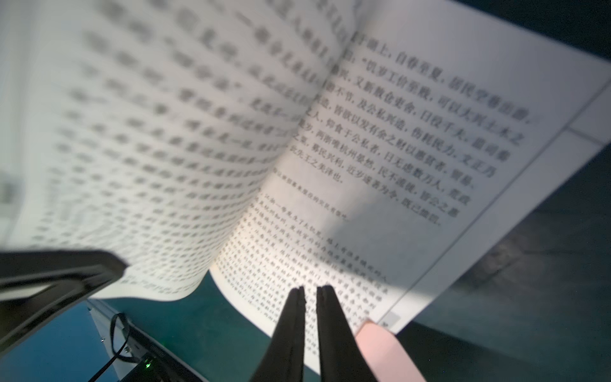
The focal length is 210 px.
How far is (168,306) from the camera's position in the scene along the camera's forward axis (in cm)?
24.7

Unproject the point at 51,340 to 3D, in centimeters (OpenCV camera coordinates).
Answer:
(-49.7, 28.7, 42.0)

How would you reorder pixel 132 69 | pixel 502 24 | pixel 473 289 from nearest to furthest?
pixel 132 69 < pixel 502 24 < pixel 473 289

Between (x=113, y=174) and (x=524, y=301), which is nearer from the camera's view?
(x=113, y=174)

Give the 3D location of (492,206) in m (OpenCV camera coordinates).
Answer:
(0.069, 0.008, 0.079)

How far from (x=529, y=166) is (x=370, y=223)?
0.057 meters

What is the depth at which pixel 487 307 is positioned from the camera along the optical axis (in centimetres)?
8.9

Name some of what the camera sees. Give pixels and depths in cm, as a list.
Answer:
- note (379,348): 11.3 cm

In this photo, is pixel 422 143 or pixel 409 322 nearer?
pixel 422 143

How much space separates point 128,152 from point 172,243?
1.89 inches

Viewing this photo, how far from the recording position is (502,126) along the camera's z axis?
0.069 meters

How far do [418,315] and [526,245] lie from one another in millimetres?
53

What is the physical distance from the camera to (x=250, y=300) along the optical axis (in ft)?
0.494

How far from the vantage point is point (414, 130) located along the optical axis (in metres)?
0.080

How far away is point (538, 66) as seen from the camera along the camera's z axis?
0.063 metres

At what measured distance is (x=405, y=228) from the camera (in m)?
0.093

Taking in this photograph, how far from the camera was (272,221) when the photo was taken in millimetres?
123

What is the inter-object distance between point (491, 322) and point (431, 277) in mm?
28
